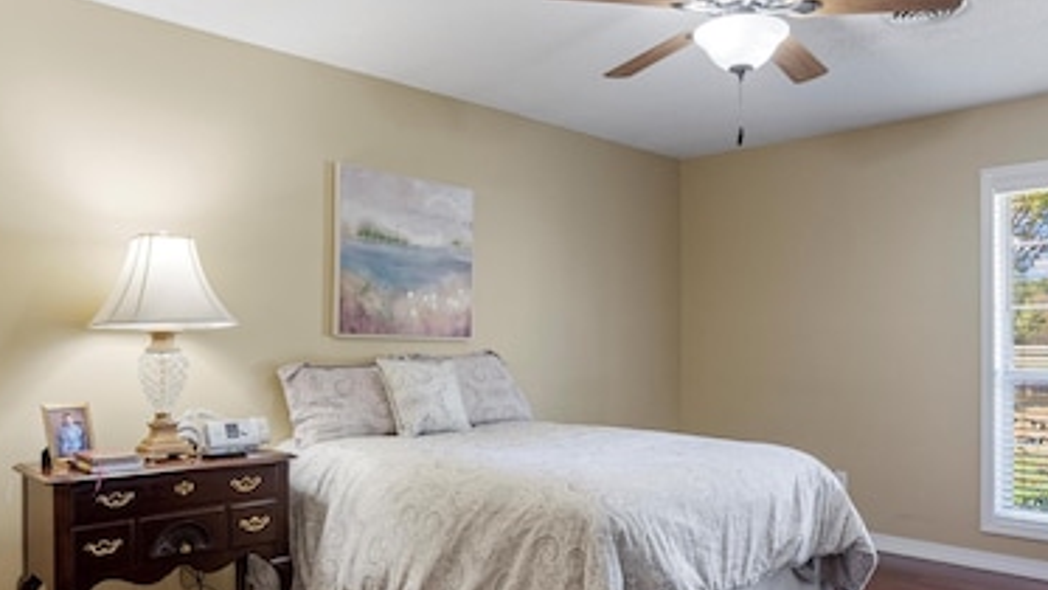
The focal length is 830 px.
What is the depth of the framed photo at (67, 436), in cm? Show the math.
Opposite edges: (66, 404), (66, 461)
Physical size ≈ 18.8 cm
Apparent size = 461 − 404 = 57 px
Distance = focal length × physical size / apparent size = 830 × 18.8 / 57 = 273.8 cm
